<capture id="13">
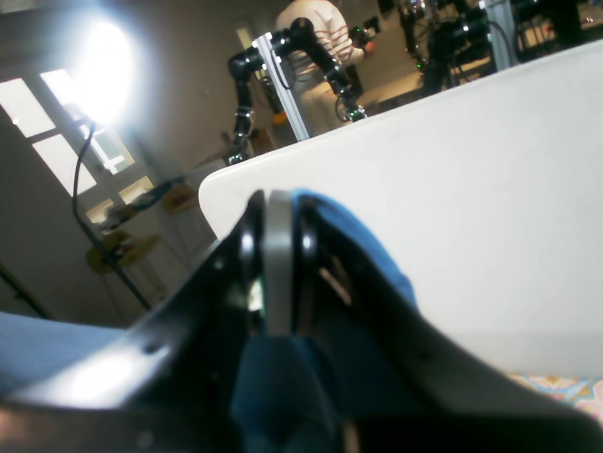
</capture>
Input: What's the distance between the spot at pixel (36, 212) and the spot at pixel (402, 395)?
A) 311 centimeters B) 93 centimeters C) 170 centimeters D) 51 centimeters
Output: A
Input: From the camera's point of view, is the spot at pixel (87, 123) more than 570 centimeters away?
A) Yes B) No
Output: B
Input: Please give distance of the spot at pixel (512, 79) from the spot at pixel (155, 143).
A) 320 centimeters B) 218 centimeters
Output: A
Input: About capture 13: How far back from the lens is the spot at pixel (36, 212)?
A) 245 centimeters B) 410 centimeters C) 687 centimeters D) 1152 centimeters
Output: A
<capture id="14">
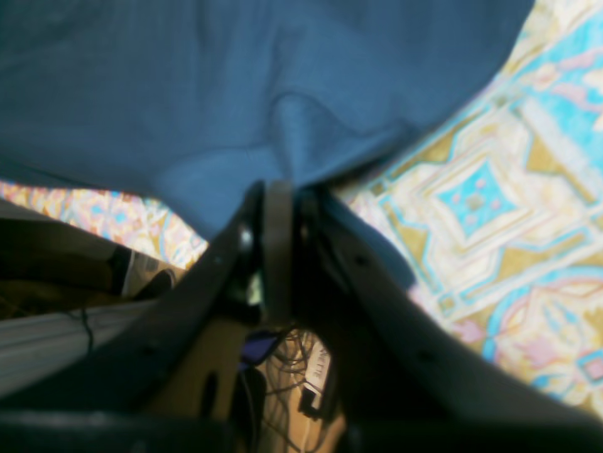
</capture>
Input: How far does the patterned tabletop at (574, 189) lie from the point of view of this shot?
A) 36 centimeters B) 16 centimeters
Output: B
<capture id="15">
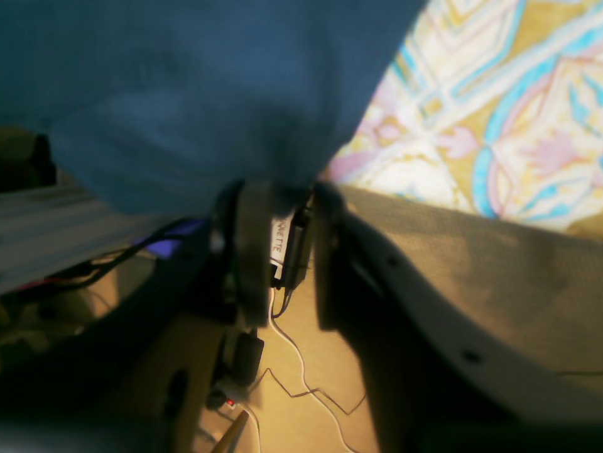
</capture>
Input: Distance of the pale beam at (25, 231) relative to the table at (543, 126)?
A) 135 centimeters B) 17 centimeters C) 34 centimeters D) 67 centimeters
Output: C
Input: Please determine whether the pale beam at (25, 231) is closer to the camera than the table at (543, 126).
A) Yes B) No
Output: B
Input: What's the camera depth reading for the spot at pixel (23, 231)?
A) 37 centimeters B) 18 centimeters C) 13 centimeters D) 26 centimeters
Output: D
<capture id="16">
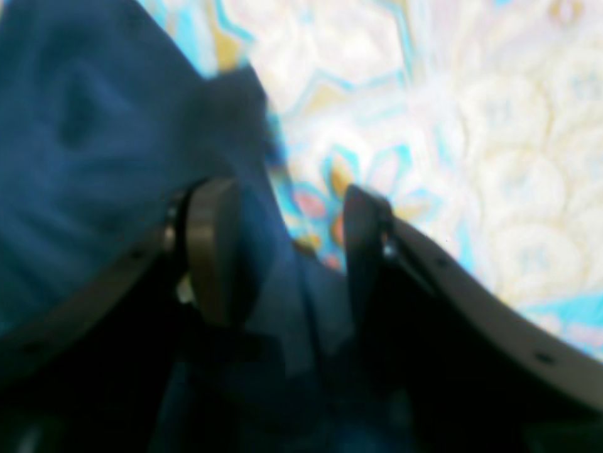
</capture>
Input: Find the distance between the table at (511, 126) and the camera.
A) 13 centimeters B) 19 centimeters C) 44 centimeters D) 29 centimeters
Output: A
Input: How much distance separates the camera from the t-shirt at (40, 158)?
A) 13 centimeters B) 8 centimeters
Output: A
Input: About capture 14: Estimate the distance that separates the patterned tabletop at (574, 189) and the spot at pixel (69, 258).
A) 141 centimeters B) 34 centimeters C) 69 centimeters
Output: A
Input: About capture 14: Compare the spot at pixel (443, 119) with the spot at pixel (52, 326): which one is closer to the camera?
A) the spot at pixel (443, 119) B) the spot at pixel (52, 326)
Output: A
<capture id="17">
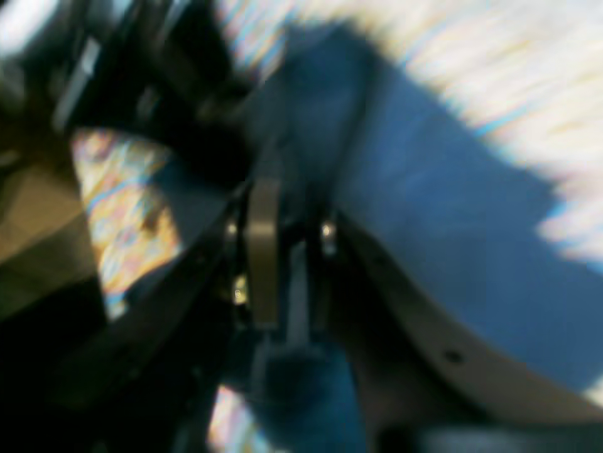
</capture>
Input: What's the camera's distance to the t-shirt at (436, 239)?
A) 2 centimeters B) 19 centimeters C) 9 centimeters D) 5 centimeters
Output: B
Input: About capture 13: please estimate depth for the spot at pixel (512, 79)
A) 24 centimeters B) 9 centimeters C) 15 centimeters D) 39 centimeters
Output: D
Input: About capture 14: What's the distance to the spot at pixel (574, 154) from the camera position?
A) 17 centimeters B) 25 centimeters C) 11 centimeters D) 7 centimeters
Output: A
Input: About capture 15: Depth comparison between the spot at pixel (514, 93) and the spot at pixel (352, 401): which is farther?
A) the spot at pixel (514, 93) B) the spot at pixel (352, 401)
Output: B
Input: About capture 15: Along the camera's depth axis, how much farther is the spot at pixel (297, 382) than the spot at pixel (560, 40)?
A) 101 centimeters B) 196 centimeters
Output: A
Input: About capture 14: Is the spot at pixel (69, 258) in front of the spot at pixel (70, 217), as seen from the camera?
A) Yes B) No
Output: B
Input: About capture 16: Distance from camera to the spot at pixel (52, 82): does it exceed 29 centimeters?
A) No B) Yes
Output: A
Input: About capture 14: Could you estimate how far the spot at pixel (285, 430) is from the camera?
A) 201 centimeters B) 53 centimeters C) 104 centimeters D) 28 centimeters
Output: C
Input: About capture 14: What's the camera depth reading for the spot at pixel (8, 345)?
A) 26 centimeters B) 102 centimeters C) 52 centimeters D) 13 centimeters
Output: A
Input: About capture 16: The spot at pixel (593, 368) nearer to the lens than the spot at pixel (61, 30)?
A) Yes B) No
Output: A
